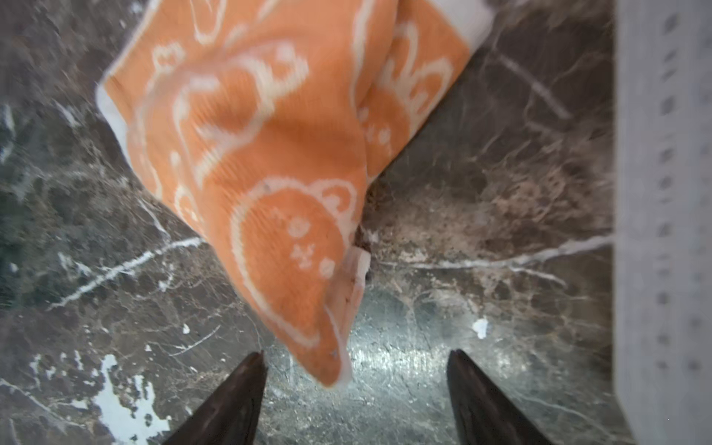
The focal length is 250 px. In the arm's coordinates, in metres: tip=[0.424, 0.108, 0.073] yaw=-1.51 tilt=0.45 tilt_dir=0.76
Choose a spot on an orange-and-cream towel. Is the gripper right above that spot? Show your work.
Orange-and-cream towel: at (263, 102)
Spot straight below the gripper: (381, 299)
Error right in the image ≈ -0.028 m
Error up in the image ≈ 0.088 m
Image right, in the arm's axes = (cos(yaw), sin(yaw)) = (cos(-1.51), sin(-1.51)) = (0.061, -0.998)
Image up, in the arm's axes = (-sin(yaw), cos(yaw)) = (0.998, 0.061)
Move = error right × image right + error up × image up = -0.028 × (0.061, -0.998) + 0.088 × (0.998, 0.061) = (0.086, 0.033) m
Target = tip + move = (0.424, 0.108) + (0.086, 0.033) = (0.510, 0.141) m
Distance to move = √(0.086² + 0.033²) = 0.092 m
Lined up (within 0.02 m)? 0.092 ≥ 0.02, so no
